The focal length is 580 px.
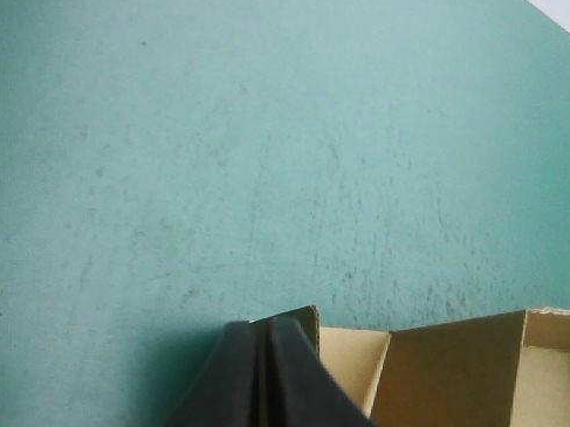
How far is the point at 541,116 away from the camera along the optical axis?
547mm

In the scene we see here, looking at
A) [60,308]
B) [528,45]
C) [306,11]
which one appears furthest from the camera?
[528,45]

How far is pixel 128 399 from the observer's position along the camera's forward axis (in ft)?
0.899

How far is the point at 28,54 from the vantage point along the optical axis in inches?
11.30

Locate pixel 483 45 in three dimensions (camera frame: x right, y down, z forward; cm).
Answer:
(17.5, -14.9, 52.4)

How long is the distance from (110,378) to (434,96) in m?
0.328

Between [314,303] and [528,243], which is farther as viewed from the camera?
[528,243]

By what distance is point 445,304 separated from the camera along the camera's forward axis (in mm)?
415

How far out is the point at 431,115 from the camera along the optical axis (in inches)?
18.06

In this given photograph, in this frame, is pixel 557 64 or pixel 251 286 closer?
pixel 251 286

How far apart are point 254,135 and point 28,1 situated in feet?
0.468

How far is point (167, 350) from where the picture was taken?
0.291m

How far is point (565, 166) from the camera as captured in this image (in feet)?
1.799

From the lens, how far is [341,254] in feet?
1.220

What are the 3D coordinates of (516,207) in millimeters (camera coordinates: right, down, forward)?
(190, -5, 491)

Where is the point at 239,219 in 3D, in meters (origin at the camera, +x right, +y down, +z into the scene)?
(-0.027, 0.003, 0.335)

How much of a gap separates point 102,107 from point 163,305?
0.110 meters

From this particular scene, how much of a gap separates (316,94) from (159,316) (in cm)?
18.8

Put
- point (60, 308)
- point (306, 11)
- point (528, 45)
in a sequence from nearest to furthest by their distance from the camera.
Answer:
point (60, 308)
point (306, 11)
point (528, 45)

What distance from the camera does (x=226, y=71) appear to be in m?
0.355

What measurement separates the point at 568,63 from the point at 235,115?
1.345ft

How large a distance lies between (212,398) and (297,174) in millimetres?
287

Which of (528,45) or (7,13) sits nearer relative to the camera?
(7,13)
